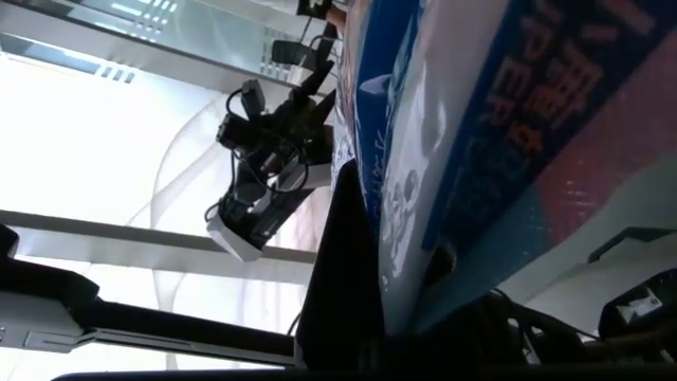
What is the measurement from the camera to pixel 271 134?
1.829 ft

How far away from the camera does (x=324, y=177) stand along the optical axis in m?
0.580

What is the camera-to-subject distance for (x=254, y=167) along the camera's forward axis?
1.818 ft

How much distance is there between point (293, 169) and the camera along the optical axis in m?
0.569
